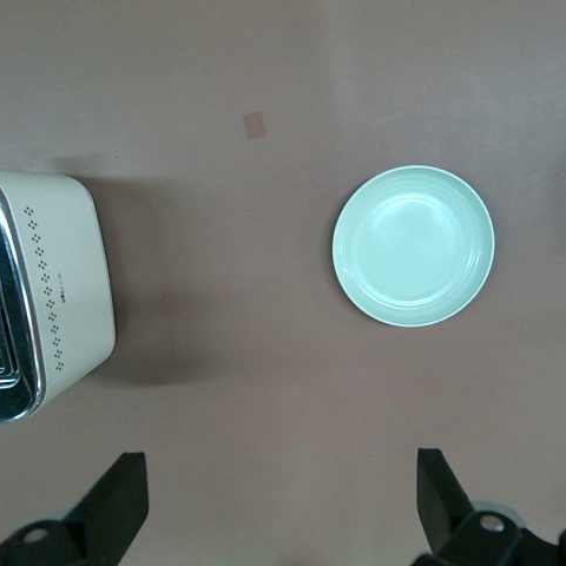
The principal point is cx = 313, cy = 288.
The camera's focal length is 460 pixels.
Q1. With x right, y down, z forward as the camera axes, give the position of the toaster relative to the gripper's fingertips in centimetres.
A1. [-26.0, -3.5, 25.8]

